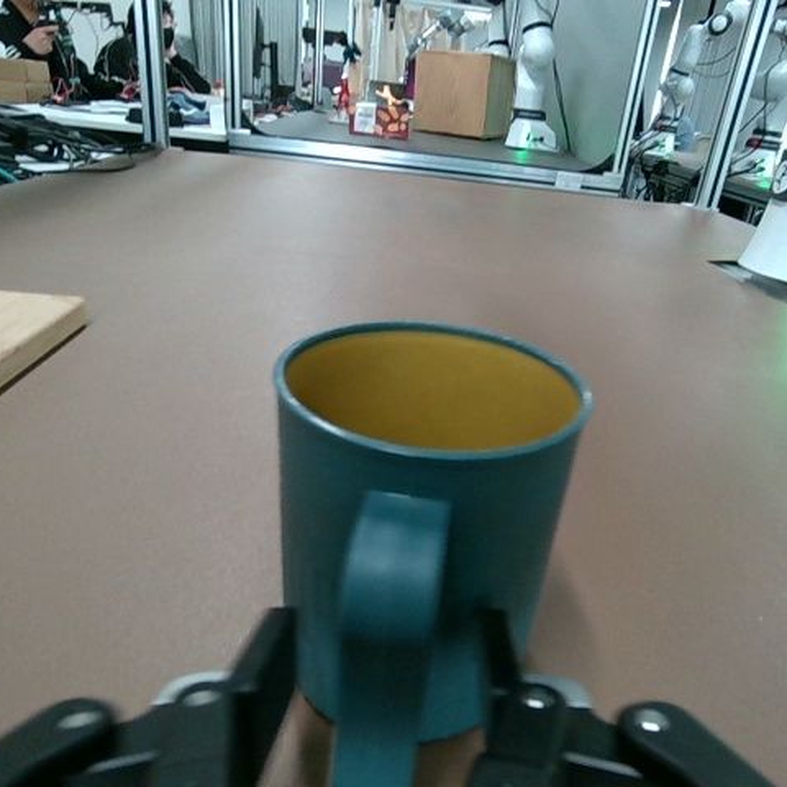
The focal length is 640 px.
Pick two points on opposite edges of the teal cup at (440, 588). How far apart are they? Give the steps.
Real size ≈ 11.6 cm
Edge pixels: (431, 324), (446, 736)
Apparent size = √((446 - 431)² + (736 - 324)²) = 412 px
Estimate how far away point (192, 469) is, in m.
0.28
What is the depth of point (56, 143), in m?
1.08
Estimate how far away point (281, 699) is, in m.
0.15
